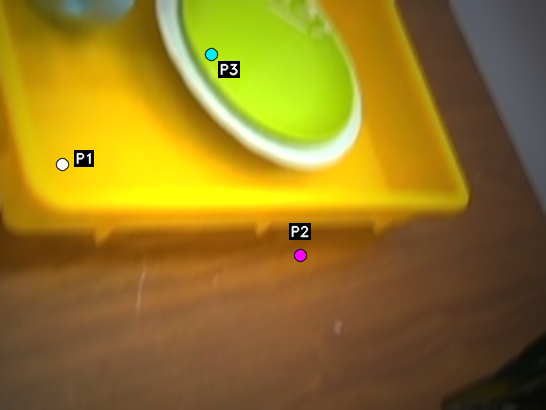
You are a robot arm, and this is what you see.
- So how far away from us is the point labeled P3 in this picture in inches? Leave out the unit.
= 22.1
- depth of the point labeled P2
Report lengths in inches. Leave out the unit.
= 23.1
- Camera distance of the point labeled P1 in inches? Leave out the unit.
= 19.1
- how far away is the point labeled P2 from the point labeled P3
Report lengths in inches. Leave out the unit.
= 5.9
